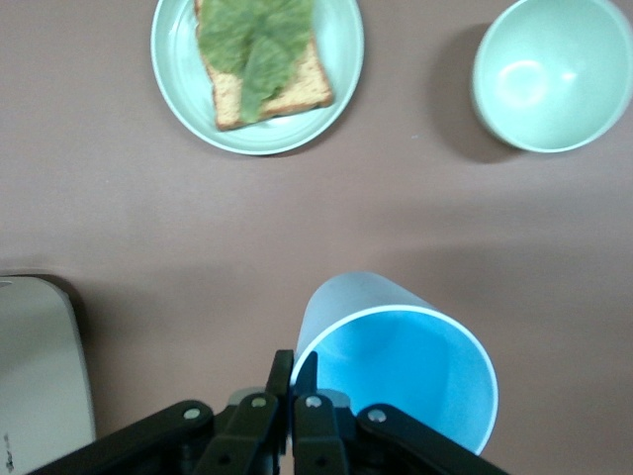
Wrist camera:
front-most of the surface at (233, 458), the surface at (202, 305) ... The surface at (233, 458).
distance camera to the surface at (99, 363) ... 428 millimetres.
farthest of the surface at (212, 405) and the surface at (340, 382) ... The surface at (212, 405).
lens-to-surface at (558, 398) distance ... 422 millimetres.
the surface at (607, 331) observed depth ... 411 millimetres.
